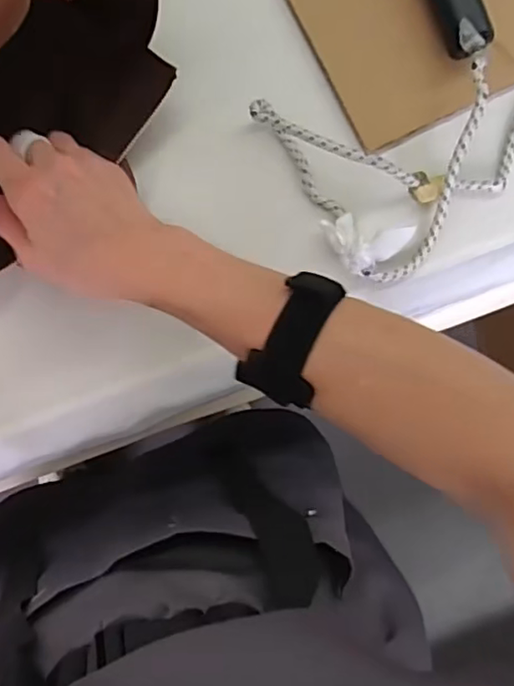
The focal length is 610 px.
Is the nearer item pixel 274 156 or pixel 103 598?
pixel 103 598

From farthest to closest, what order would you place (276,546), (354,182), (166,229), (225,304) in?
(354,182) → (276,546) → (166,229) → (225,304)

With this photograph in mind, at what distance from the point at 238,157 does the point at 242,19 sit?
0.10m

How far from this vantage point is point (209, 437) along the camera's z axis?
66.7 centimetres

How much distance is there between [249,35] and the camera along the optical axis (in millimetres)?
432

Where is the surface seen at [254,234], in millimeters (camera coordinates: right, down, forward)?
(-3, -78, 434)

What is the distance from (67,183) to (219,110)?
163 mm

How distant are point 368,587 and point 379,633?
0.04 meters

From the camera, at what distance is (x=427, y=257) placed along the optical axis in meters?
0.44

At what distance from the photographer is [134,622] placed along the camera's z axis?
12.13 inches

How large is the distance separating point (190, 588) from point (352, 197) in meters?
0.27

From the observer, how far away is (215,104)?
16.84 inches

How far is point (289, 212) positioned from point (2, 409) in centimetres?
23.9

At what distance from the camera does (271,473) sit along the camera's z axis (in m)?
0.52

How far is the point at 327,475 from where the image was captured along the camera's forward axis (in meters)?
0.51

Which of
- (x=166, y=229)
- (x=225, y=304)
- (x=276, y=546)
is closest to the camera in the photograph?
(x=225, y=304)

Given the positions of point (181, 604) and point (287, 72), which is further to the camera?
point (287, 72)

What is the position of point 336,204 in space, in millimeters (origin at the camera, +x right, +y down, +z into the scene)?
(54, -97, 430)

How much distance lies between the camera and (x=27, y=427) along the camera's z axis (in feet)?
1.28

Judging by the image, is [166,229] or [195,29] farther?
[195,29]

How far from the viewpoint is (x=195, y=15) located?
42.8 cm

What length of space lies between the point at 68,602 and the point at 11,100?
1.061ft

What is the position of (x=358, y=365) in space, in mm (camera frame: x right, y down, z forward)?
(43, 9, 269)
